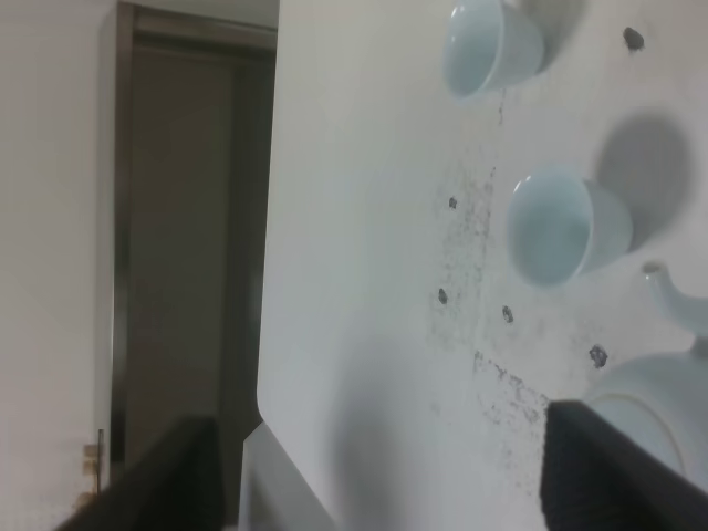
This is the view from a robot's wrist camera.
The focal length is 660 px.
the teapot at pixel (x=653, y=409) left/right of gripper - Right.
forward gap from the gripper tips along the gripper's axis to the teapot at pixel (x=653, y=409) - 7cm.
